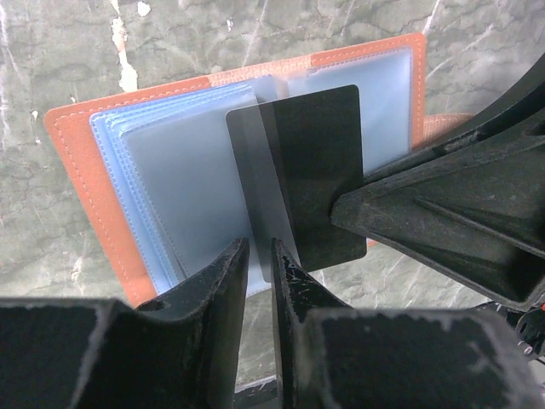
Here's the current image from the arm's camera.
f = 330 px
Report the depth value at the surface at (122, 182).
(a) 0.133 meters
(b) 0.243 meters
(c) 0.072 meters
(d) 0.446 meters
(a) 0.133 meters
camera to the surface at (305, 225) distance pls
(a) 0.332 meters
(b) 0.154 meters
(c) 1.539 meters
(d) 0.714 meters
(b) 0.154 meters
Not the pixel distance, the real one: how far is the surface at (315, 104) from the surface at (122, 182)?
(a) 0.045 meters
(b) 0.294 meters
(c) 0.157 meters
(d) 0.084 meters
(d) 0.084 meters
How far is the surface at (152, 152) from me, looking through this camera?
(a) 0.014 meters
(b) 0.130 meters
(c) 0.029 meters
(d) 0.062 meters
(b) 0.130 meters
